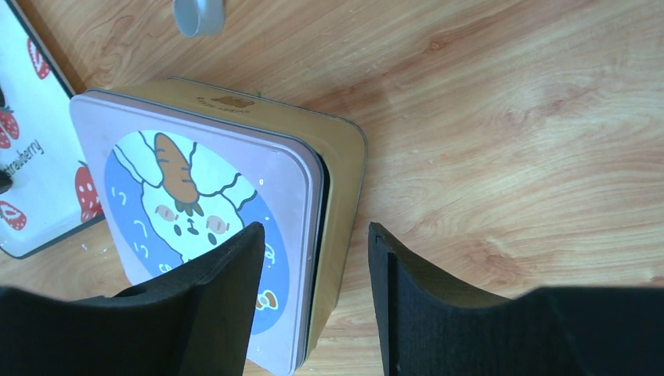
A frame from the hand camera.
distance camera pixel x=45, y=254 48.3 cm
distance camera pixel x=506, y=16 16.9 cm
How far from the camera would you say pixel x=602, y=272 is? 19.9 cm
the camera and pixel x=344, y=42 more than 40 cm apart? no
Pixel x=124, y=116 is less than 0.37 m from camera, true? yes
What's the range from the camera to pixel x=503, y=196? 20.4 cm
